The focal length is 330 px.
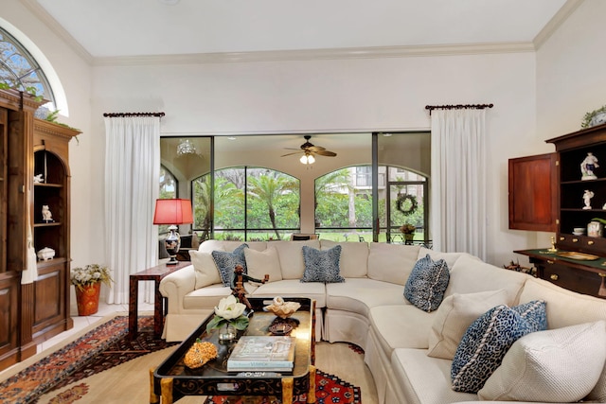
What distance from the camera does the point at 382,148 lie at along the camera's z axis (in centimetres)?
443

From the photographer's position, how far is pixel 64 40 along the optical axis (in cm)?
383

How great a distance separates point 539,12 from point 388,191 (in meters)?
2.52

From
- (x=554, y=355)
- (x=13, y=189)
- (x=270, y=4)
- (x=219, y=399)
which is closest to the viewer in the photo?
(x=554, y=355)

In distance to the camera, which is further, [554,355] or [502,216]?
[502,216]

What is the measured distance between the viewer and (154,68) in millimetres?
4332

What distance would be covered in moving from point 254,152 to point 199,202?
10.2 ft

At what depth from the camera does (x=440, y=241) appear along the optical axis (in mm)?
4039

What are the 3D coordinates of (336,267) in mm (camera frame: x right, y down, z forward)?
(361, 702, 3539)

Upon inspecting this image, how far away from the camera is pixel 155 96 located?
171 inches

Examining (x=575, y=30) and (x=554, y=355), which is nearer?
(x=554, y=355)

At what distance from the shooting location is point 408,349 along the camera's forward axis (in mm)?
1904

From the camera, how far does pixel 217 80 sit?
4297 millimetres

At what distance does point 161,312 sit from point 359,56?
3.71 meters

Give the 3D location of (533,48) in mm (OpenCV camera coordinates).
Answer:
(2789, -1855, 3984)

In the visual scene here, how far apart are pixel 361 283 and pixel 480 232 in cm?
169

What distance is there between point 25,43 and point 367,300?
434 cm

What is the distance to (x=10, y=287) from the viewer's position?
2693 mm

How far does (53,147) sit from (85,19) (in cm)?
144

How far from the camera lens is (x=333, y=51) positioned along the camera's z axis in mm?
4125

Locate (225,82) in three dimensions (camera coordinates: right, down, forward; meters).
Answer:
(-1.01, -1.55, 4.29)

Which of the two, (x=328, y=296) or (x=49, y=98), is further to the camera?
(x=49, y=98)

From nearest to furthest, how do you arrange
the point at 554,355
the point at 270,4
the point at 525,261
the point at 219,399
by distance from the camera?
the point at 554,355, the point at 219,399, the point at 270,4, the point at 525,261
